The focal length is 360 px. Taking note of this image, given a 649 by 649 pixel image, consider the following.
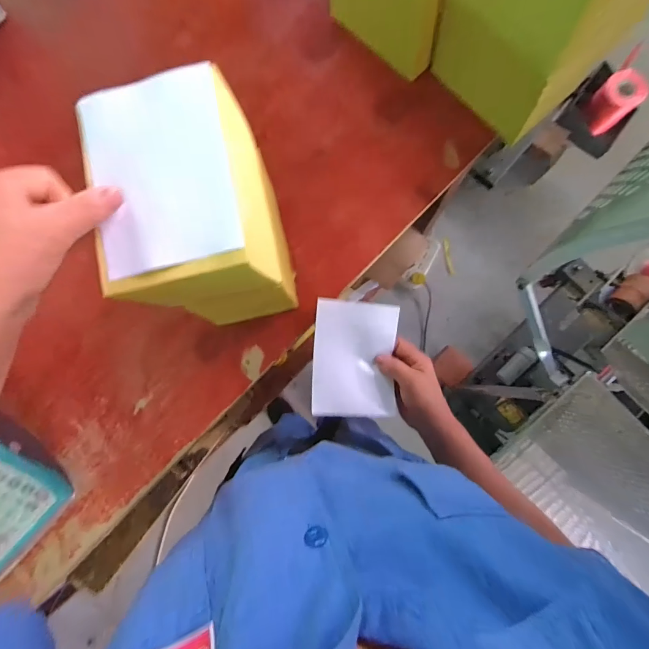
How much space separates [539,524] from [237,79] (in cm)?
69.6

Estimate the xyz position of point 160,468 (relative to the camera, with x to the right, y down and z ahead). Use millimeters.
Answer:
(-224, 195, 485)

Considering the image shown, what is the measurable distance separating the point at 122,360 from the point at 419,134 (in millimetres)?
514

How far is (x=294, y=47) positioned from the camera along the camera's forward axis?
0.521 meters

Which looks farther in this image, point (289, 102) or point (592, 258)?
point (592, 258)

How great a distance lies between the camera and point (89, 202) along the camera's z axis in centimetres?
25.7

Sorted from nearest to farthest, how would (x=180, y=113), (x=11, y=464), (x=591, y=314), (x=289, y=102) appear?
(x=180, y=113), (x=11, y=464), (x=289, y=102), (x=591, y=314)

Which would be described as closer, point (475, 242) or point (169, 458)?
point (169, 458)

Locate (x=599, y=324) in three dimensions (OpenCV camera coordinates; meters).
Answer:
(0.863, 0.001, 1.121)

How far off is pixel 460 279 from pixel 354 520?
50.11 inches

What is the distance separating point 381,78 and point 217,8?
0.274 m

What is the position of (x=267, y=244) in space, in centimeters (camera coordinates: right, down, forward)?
(-6.0, -8.4, 37.5)

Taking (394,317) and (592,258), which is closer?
(394,317)

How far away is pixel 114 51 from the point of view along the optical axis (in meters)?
0.537

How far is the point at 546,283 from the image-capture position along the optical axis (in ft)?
3.993

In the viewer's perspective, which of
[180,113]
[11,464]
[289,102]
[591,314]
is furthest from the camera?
[591,314]

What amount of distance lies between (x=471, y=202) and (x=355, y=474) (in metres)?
1.233

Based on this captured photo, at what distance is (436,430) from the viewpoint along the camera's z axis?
449mm

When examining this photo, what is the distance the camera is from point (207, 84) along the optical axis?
0.284 meters

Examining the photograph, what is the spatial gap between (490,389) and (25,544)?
3.265 ft

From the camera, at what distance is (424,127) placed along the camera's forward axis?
48.3 centimetres

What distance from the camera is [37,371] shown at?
0.500 m

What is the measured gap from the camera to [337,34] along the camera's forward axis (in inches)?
20.08
